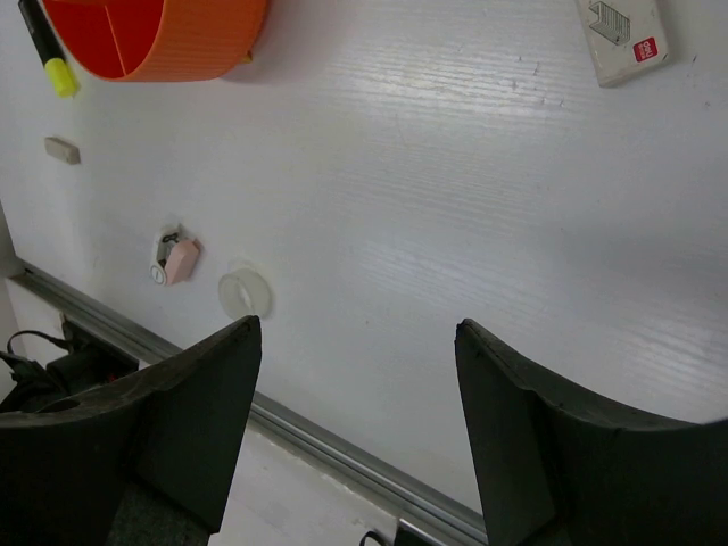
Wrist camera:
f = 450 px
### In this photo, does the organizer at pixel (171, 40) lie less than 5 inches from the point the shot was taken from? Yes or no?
No.

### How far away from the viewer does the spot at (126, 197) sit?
About 19.7 inches.

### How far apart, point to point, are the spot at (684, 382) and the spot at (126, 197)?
About 21.2 inches.

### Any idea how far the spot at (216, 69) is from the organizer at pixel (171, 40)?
About 2.1 inches.

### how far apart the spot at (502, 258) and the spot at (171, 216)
About 13.7 inches.

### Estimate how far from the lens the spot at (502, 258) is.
About 11.2 inches.

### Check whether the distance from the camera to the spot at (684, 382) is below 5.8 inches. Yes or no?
No.

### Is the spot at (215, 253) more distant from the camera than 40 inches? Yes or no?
No.

